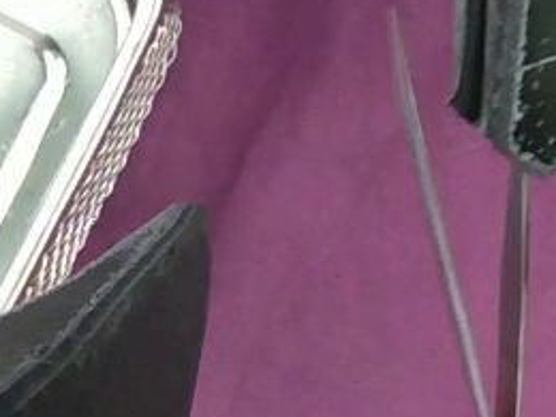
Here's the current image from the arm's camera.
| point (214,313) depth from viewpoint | 32 cm |
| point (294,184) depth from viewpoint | 31 cm |
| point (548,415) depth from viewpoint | 31 cm |
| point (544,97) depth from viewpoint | 11 cm |
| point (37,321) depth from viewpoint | 10 cm |
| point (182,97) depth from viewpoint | 32 cm |
